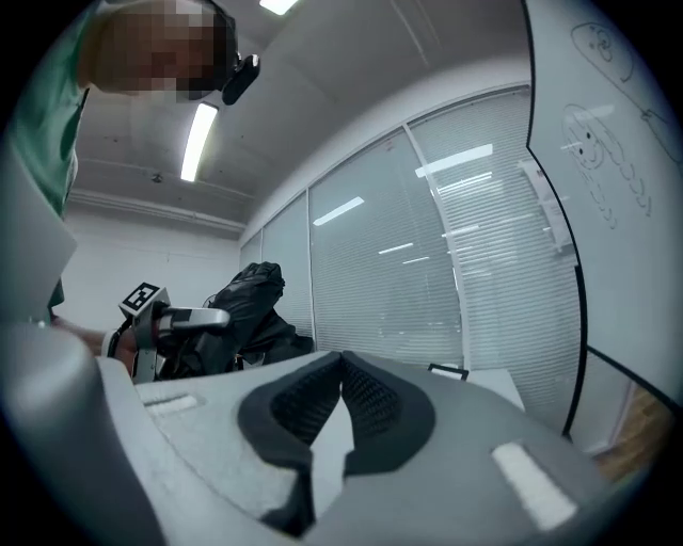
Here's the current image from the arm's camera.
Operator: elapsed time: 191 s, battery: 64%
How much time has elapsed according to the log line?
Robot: The elapsed time is 191 s.
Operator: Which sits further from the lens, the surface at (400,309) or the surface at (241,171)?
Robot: surface at (241,171)
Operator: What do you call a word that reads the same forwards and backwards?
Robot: A word that reads the same both ways is called a palindrome.
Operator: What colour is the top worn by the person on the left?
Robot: The person's top is green.
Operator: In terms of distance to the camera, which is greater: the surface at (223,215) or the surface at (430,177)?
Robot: surface at (223,215)
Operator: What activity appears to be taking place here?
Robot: Possibly handling a black bag or garment with hand-held grippers
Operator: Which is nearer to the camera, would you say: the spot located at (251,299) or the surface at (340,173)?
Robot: spot located at (251,299)
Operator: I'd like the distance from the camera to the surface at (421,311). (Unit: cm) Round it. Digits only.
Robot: 82
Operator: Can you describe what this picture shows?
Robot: A fisheye view past dark gripper fingers shows a person in a headset on the left, a black bundle, glass panels with blinds and a whiteboard with doodles on the right.
